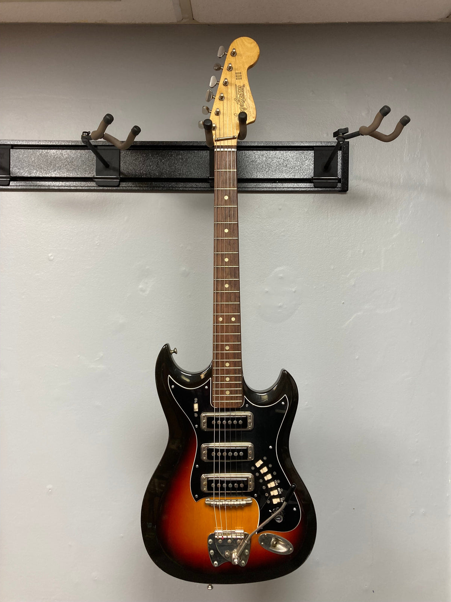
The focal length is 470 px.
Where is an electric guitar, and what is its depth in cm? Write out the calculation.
Position in the image: (225, 421)
Edge pixels: (225, 581), (234, 41)
Size in pixels = sqrt((234 - 225)**2 + (581 - 41)**2) = 540 px
Real size ~ 90.0 cm
Depth = focal length * real size / size in pixels = 470 * 90.0 / 540 = 78.3 cm
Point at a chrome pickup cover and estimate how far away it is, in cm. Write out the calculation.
Position in the image: (227, 451)
Edge pixels: (200, 452), (253, 451)
Size in pixels = sqrt((253 - 200)**2 + (452 - 451)**2) = 53 px
Real size ~ 8.8 cm
Depth = focal length * real size / size in pixels = 470 * 8.8 / 53 = 78.0 cm
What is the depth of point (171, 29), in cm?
95.1
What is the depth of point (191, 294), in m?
0.95
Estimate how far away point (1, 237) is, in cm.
95.5
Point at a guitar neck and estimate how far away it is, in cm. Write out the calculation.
Position in the image: (227, 285)
Edge pixels: (225, 147), (227, 408)
Size in pixels = sqrt((227 - 225)**2 + (408 - 147)**2) = 261 px
Real size ~ 44.9 cm
Depth = focal length * real size / size in pixels = 470 * 44.9 / 261 = 80.9 cm
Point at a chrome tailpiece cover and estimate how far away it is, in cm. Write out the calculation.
Position in the image: (228, 547)
Edge pixels: (207, 543), (249, 551)
Size in pixels = sqrt((249 - 207)**2 + (551 - 543)**2) = 43 px
Real size ~ 7.0 cm
Depth = focal length * real size / size in pixels = 470 * 7.0 / 43 = 76.5 cm
